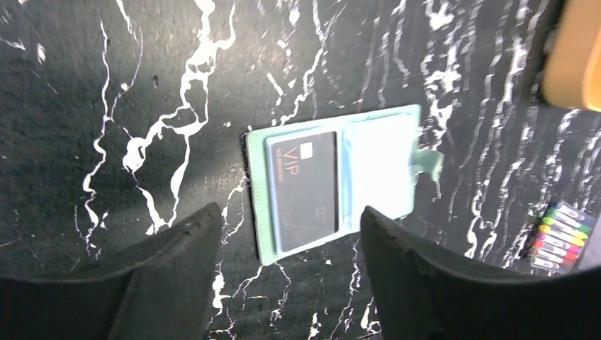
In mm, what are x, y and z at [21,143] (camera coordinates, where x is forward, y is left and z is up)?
(152, 137, 15)

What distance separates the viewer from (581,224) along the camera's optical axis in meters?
0.485

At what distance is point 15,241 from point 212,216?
0.122m

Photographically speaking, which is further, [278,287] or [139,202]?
[278,287]

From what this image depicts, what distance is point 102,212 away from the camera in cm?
17.8

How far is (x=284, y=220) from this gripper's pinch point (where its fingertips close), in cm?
7.8

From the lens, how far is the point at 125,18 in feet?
0.517

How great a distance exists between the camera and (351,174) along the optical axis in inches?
9.67

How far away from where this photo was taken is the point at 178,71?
0.577 feet

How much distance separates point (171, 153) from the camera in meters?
0.186

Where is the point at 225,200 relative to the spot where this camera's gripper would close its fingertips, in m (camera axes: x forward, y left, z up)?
(0.061, 0.046, -0.001)

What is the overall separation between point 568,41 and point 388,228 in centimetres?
36.3

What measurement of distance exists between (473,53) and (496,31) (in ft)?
0.120

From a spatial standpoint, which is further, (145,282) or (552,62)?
(552,62)

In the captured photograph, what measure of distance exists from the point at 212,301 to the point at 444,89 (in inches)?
10.56

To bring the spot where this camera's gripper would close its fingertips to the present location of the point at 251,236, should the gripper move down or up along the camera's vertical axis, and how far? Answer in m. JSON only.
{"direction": "down", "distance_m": 0.030}

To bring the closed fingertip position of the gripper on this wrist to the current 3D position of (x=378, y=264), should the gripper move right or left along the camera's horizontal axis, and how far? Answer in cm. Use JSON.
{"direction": "right", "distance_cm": 3.2}

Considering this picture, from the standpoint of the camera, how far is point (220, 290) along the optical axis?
22.8 centimetres

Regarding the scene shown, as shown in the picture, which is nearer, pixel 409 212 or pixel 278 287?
pixel 278 287

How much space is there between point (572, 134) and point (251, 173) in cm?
46.4

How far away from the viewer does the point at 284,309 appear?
0.263 m

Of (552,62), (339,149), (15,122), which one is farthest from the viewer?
(552,62)

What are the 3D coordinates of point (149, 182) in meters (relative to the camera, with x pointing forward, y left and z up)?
(0.185, 0.088, -0.006)

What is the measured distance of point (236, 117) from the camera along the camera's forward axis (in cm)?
19.9

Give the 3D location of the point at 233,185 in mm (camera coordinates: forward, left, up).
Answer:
(210, 42, -9)

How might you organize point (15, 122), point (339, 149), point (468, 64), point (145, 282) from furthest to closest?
point (468, 64) → point (339, 149) → point (15, 122) → point (145, 282)

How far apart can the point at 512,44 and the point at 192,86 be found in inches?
12.53
